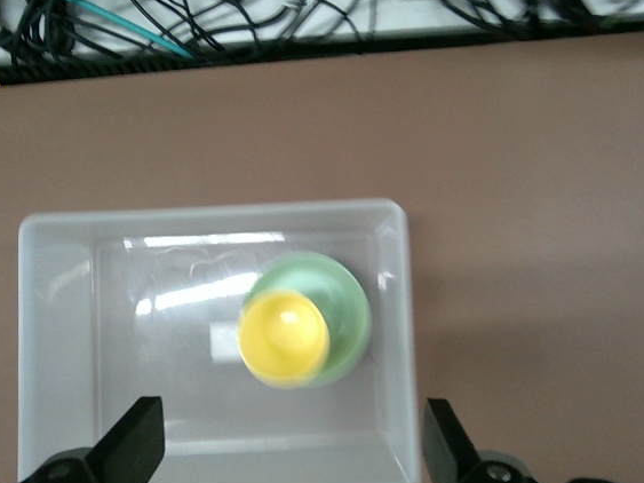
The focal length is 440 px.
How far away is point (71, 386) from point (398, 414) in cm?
30.8

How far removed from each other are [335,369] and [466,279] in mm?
167

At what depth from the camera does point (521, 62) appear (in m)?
0.483

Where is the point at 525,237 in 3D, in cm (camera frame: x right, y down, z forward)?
(21.3, -0.4, 46.3)

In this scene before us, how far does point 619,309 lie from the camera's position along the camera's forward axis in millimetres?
456

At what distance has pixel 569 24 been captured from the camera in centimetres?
48.7

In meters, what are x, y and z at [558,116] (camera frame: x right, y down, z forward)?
(0.254, -0.134, 0.477)

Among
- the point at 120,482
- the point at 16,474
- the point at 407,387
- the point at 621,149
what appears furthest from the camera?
the point at 621,149

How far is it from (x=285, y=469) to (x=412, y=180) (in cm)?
30.9

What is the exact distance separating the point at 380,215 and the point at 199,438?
288 millimetres

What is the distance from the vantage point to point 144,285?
45.4 cm

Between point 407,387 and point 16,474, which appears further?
point 16,474

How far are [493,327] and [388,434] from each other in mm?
153

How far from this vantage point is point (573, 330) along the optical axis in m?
0.453

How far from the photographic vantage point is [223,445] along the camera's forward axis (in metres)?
0.438

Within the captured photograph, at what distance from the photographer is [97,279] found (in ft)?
1.491

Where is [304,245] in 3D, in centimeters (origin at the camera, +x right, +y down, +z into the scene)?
(-1.8, 0.4, 46.0)

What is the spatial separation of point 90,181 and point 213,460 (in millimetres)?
310

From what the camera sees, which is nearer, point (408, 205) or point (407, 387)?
point (407, 387)

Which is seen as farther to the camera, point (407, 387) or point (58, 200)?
point (58, 200)

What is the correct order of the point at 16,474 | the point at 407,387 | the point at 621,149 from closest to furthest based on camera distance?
the point at 407,387
the point at 16,474
the point at 621,149

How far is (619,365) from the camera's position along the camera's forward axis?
45.0 cm

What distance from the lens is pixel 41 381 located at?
1.224 feet
